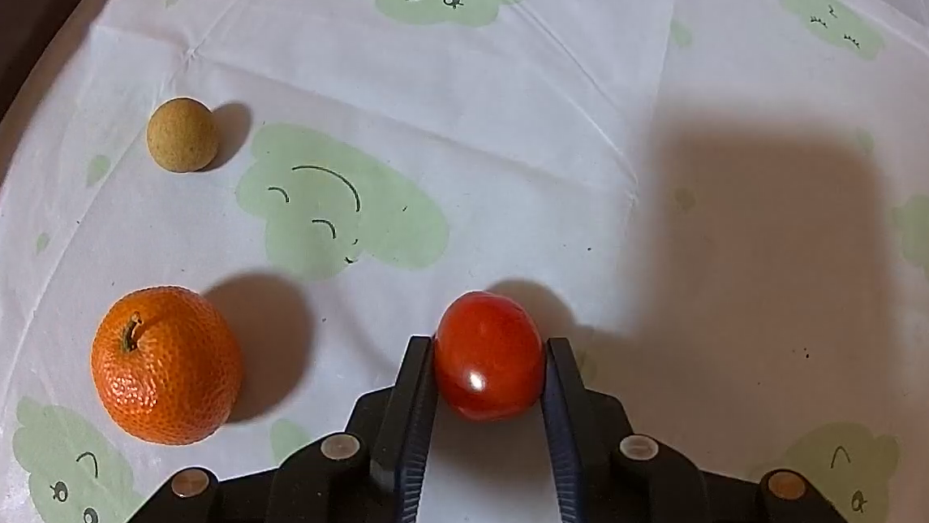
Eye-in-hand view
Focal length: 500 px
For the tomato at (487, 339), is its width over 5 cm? No.
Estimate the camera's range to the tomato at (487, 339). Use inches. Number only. 4
